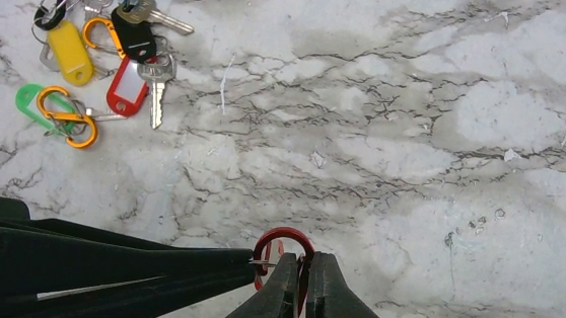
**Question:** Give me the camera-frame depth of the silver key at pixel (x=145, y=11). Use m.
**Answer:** Around 0.275 m

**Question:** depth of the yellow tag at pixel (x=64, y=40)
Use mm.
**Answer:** Around 279 mm

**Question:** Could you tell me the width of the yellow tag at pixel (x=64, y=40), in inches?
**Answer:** Around 0.9 in

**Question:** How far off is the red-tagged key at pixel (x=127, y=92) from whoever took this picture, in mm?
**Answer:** Around 273 mm

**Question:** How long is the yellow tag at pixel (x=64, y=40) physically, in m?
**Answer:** Around 0.045 m

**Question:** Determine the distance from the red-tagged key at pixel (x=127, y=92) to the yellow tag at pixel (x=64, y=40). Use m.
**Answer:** Around 0.062 m

